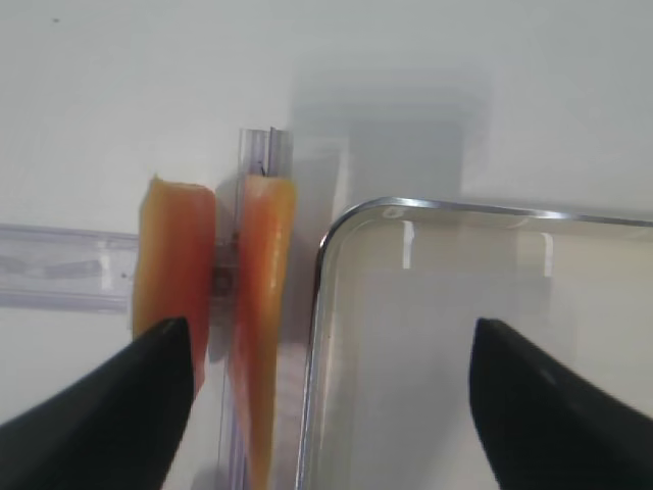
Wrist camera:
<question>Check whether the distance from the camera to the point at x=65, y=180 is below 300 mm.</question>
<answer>Yes.</answer>
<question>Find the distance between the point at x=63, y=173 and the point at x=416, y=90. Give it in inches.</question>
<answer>Around 6.1 in.</answer>
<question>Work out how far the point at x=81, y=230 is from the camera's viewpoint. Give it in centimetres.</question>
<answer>Around 21.7 cm.</answer>
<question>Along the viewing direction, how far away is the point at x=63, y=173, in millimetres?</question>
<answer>Around 214 mm.</answer>
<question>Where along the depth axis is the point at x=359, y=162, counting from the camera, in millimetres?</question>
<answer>Around 221 mm.</answer>
